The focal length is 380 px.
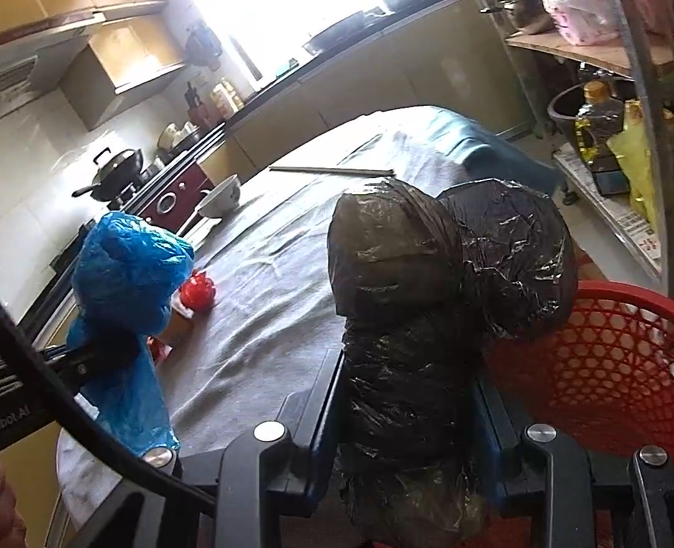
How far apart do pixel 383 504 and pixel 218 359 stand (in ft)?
0.96

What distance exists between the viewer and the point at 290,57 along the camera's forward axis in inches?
80.82

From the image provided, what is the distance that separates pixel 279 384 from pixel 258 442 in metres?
0.20

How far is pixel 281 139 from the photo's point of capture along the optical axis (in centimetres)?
173.2

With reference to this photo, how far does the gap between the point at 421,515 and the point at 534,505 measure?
0.120 ft

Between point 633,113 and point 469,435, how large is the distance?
682 millimetres

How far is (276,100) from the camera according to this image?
162.7cm

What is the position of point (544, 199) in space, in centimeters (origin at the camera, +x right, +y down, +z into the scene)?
(6.6, -2.4, 10.8)

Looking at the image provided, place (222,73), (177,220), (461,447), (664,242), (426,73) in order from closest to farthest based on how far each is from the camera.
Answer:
(461,447) < (664,242) < (177,220) < (426,73) < (222,73)

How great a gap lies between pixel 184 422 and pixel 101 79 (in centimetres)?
182.9

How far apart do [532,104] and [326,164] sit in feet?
2.38

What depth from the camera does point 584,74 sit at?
71.8 cm

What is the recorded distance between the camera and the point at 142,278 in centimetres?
17.4

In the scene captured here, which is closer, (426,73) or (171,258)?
(171,258)

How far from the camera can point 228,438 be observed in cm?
26.1

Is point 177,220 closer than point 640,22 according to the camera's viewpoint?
No

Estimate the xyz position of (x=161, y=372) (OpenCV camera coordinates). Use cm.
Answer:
(-21.9, 12.0, 42.6)

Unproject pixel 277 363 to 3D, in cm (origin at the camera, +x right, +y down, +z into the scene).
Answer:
(-4.7, 6.9, 28.8)

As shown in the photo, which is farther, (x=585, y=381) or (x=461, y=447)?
(x=585, y=381)

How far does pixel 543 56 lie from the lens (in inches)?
36.76

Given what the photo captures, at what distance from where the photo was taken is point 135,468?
5.7 cm

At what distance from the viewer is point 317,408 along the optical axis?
9.1cm

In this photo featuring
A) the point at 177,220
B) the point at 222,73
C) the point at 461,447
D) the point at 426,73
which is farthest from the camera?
the point at 222,73
